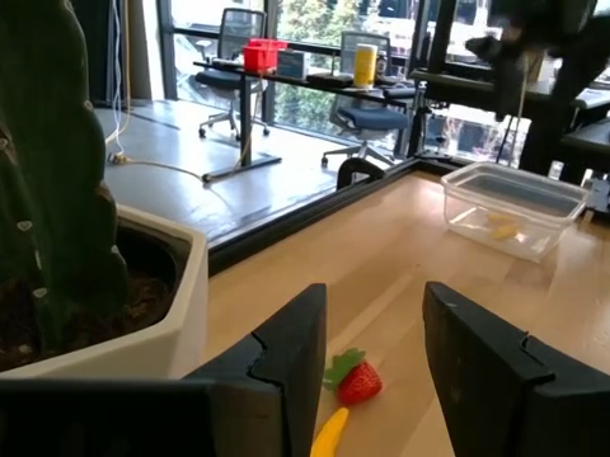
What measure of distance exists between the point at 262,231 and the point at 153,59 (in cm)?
495.0

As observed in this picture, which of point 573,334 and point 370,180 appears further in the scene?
point 370,180

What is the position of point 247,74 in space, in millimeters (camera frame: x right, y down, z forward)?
(-350, -948, 2567)

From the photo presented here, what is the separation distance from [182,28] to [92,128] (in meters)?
4.989

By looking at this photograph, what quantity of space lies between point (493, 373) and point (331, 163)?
3543 millimetres

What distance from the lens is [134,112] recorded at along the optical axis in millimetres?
4668

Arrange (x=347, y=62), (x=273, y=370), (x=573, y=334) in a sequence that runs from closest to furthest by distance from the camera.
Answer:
(x=273, y=370), (x=573, y=334), (x=347, y=62)

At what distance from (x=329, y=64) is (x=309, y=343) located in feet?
10.192

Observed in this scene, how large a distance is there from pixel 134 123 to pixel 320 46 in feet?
7.053

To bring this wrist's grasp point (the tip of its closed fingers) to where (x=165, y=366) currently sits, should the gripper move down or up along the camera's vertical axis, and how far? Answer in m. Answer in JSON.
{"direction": "down", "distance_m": 0.028}

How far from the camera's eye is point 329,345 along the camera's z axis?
13.63 inches

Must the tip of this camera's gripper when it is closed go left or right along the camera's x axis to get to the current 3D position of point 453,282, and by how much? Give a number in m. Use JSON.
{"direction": "right", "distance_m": 0.146}

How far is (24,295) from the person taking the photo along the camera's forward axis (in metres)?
0.146

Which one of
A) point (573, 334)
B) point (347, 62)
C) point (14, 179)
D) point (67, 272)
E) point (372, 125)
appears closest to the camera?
point (14, 179)

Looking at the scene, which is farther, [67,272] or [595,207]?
[595,207]

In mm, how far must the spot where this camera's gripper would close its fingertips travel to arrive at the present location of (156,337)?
77

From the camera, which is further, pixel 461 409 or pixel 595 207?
pixel 595 207

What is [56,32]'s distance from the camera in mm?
127

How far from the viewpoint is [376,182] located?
2.252 feet

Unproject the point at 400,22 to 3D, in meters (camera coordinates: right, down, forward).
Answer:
(0.737, -1.581, 3.095)

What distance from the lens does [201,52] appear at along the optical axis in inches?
172.00

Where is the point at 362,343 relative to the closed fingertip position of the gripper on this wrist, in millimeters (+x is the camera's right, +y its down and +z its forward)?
(31, 79, 243)

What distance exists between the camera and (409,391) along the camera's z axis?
305mm

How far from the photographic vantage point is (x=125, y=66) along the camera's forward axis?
450.7 centimetres

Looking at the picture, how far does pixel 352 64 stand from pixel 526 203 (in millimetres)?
2232

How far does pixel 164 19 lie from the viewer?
457.4 cm

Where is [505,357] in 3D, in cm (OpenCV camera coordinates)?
(3.2, 2.1, 6.3)
